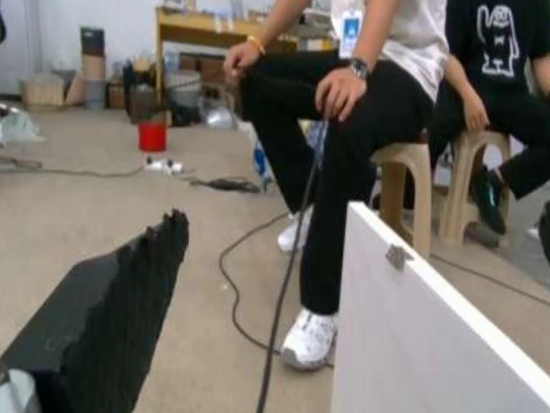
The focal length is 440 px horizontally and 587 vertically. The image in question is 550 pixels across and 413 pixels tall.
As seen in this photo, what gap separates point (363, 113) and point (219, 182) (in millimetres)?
1504

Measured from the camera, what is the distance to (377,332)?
64.3 centimetres

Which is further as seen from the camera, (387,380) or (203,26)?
(203,26)

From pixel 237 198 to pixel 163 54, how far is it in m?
2.233

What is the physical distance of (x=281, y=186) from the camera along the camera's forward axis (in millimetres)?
1414

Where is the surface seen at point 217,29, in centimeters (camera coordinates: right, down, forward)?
(-48.6, -117.7, 397.4)

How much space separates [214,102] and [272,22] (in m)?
2.984

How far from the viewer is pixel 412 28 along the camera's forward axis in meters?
1.257

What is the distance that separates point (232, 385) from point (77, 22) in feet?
13.238

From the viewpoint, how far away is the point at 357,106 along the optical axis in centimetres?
104.6

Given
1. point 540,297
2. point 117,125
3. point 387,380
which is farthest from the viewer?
point 117,125

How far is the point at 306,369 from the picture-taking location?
1.094m

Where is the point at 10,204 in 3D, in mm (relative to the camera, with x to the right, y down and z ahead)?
(-1121, -5, 2015)

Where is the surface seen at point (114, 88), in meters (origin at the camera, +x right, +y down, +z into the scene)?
(-1.487, -0.835, 4.353)

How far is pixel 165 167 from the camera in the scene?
2614mm

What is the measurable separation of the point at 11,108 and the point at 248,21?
1.943m

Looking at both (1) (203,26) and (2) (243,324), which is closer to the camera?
(2) (243,324)

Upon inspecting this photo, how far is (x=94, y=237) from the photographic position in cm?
177.3

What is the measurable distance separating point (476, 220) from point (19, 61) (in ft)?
12.842

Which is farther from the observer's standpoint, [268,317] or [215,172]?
[215,172]

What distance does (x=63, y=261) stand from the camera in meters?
1.567

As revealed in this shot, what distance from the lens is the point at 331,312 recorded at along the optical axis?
1137mm

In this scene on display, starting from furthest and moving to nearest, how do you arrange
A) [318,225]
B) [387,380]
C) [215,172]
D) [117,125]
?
[117,125]
[215,172]
[318,225]
[387,380]
